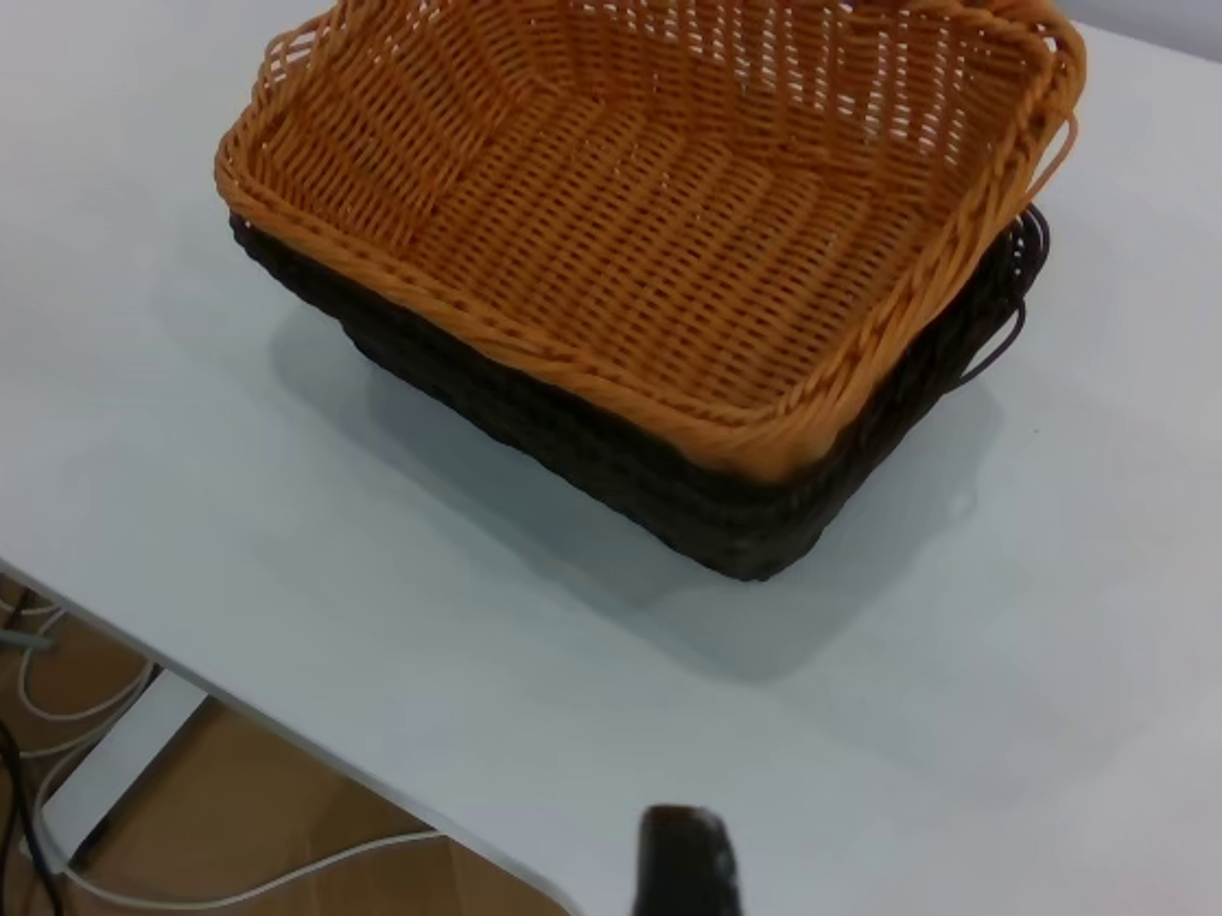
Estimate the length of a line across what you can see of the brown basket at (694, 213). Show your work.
Physical span ≈ 26.0 cm
Opposite edges: (285, 240), (991, 240)
Apparent span = 991 − 285 = 706 px
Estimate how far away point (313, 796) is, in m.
1.47
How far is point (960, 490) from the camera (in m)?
0.57
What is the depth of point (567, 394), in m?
0.48
